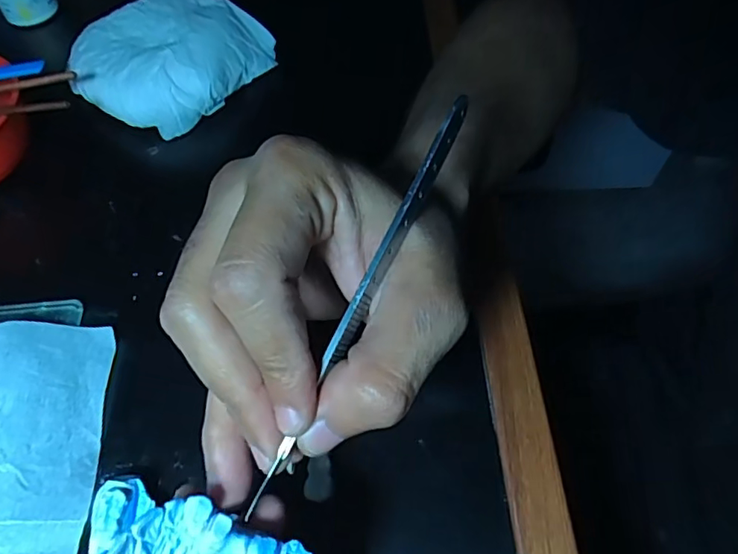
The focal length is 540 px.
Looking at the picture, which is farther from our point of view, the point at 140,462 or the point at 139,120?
the point at 139,120

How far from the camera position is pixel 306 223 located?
15.3 cm

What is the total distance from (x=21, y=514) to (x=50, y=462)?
0.079ft

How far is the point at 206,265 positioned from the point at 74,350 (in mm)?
159

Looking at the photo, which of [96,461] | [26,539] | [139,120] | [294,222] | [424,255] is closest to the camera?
[294,222]

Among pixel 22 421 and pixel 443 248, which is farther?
pixel 22 421

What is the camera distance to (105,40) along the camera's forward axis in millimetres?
363

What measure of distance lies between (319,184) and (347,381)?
0.188ft

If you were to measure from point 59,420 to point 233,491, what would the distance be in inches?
5.47

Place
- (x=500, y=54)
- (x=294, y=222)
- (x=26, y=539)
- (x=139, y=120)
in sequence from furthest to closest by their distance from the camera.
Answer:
(x=139, y=120) > (x=500, y=54) > (x=26, y=539) > (x=294, y=222)

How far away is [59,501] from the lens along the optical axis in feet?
0.765

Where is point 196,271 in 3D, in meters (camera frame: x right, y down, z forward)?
(-0.051, -0.002, 0.157)

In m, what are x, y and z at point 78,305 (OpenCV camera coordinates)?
(-0.160, 0.015, 0.292)

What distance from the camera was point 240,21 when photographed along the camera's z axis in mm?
379

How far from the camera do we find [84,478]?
0.244m

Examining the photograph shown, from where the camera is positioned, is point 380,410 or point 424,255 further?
point 424,255

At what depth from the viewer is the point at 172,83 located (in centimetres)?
34.0

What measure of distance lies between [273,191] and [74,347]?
0.608 feet

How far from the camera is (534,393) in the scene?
26.3cm

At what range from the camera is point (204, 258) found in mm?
159

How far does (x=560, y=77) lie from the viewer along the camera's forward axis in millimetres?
317

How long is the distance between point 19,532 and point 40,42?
1.380 feet

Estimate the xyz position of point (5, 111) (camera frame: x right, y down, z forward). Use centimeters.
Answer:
(-20.9, -9.6, 29.7)
